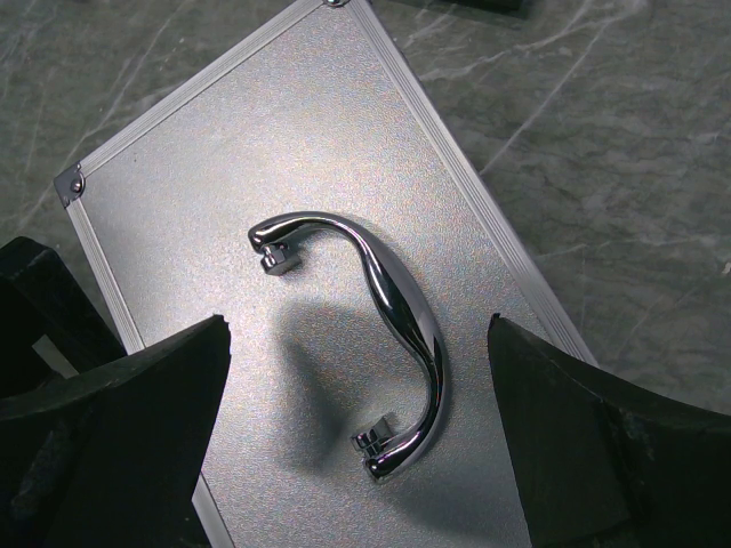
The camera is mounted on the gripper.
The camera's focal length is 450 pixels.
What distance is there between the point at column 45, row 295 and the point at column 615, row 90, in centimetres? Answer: ~34.6cm
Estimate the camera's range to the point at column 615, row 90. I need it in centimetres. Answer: About 29.6cm.
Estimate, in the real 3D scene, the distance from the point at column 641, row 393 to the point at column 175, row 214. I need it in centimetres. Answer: Roughly 17.2cm.
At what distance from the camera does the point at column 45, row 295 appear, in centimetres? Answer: It's roughly 19.3cm from the lens.
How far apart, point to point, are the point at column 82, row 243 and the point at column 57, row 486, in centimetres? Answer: Approximately 15.1cm.
